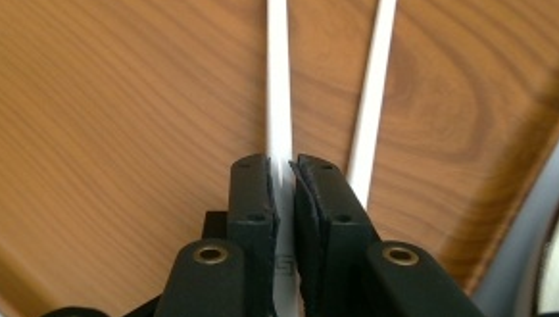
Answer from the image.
The distance from the camera to pixel (246,118) comes out to 130 mm.
Pixel (312,158) has a depth from the camera of 96 mm.
The distance from the camera to pixel (552,108) comes out to 148 mm.
In the comparison between pixel (83,164) and pixel (394,248), the closer to the camera is pixel (394,248).
Pixel (14,212) lies at roughly 107 mm from the camera.
